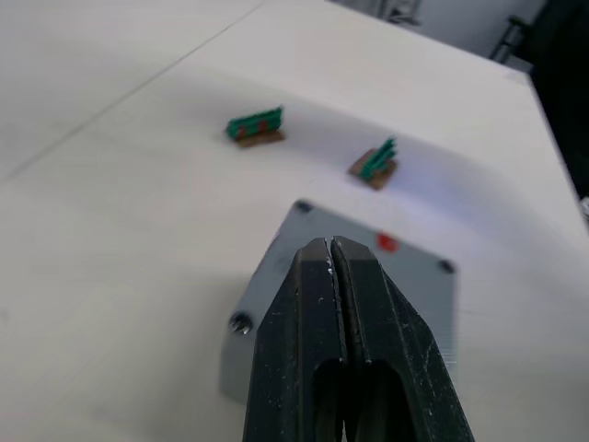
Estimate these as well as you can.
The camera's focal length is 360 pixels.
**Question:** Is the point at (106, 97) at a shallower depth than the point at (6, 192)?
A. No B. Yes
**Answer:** A.

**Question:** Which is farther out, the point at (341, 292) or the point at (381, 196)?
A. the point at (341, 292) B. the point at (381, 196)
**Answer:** B.

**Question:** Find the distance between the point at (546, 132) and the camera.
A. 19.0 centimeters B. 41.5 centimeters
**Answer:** B.

